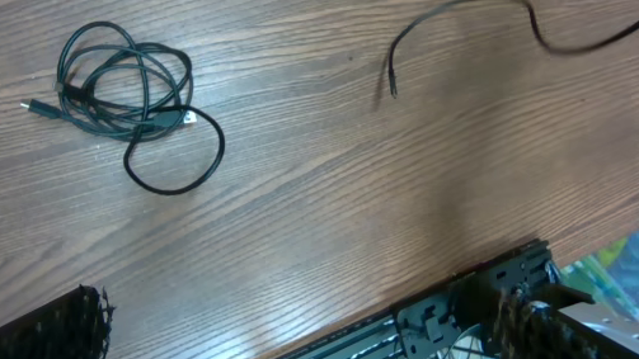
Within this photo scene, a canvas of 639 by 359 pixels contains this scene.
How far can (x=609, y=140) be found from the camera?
63.1cm

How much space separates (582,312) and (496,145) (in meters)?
0.27

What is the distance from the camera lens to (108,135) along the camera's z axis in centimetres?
40.6

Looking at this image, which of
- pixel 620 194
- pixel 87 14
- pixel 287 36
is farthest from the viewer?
pixel 620 194

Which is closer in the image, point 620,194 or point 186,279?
point 186,279

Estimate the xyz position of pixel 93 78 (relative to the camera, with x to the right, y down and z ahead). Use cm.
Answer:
(-22.6, -10.2, 40.0)

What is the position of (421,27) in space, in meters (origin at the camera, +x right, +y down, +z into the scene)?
(0.128, -0.193, 0.519)

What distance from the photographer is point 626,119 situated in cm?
64.2

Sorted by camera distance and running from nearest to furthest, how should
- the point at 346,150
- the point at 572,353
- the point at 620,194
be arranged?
1. the point at 572,353
2. the point at 346,150
3. the point at 620,194

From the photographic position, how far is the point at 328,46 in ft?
1.58

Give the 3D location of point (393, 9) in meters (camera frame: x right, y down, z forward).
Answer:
(0.091, -0.211, 0.506)

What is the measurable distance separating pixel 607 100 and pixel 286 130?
50.3cm

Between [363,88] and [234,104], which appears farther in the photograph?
[363,88]

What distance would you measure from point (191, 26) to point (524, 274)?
0.52 m

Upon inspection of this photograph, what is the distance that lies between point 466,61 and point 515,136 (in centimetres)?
12.6

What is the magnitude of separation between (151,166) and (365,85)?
26.1cm

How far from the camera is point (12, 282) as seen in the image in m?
0.39

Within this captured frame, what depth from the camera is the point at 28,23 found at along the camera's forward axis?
38.2 cm

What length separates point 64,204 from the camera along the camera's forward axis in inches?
15.75

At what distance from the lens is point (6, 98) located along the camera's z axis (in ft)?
1.24

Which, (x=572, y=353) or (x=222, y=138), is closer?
(x=572, y=353)

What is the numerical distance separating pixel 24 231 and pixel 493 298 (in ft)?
1.63

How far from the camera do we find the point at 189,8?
42.9cm
